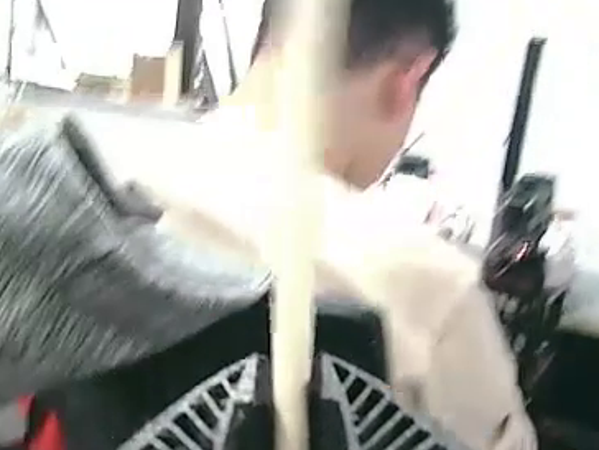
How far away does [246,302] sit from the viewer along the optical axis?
0.481 metres

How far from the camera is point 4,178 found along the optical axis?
0.408 meters

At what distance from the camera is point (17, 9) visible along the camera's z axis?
276.7 cm

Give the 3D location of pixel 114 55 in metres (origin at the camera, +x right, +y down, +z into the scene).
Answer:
(-0.606, -0.556, 2.573)

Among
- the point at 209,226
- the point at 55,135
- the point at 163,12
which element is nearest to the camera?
the point at 55,135

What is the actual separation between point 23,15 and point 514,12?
1.777 metres

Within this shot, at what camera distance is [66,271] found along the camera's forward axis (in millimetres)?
420

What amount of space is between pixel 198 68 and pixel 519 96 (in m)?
1.208

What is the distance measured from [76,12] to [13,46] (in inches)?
12.10

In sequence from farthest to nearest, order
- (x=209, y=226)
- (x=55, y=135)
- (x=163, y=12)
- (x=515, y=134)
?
(x=163, y=12)
(x=515, y=134)
(x=209, y=226)
(x=55, y=135)

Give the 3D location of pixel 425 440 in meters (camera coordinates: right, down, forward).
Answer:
(0.018, 0.031, 0.103)

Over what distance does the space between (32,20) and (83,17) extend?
0.754ft

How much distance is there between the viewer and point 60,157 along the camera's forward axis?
40.4 cm

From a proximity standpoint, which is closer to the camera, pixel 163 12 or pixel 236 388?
pixel 236 388

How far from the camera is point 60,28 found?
2.689 metres

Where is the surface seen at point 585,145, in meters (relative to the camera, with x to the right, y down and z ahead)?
(0.665, -0.185, 1.702)

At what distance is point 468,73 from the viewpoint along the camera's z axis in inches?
72.71

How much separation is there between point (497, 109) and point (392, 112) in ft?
3.999

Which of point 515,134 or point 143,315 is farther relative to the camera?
point 515,134

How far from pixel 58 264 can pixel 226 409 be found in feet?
1.072

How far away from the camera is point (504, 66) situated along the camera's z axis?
1799 mm

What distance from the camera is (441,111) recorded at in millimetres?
1880

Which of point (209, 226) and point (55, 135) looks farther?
point (209, 226)
